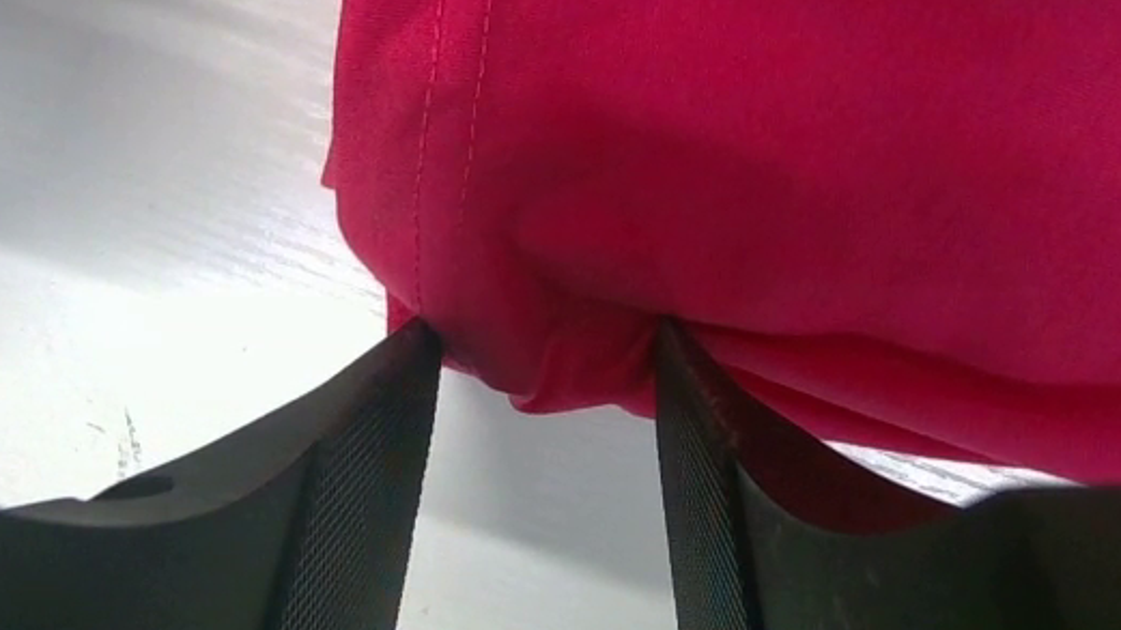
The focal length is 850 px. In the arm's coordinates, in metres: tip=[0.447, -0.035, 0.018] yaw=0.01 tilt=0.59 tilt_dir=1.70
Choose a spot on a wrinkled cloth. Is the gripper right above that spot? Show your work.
Wrinkled cloth: at (825, 39)
Spot straight below the gripper: (540, 330)
Gap right in the image ≈ 0.045 m
Gap up in the image ≈ 0.051 m
Image right, in the arm's axes = (cos(yaw), sin(yaw)) = (cos(0.01), sin(0.01)) = (1.000, 0.010)
Image up, in the arm's axes = (-sin(yaw), cos(yaw)) = (-0.010, 1.000)
Move = gap right × image right + gap up × image up = 0.045 × (1.000, 0.010) + 0.051 × (-0.010, 1.000) = (0.044, 0.051) m
Target = tip + move = (0.447, -0.035) + (0.044, 0.051) = (0.491, 0.016) m
Length of the move = √(0.044² + 0.051²) = 0.067 m
Lined up (within 0.02 m)? 0.067 ≥ 0.02, so no
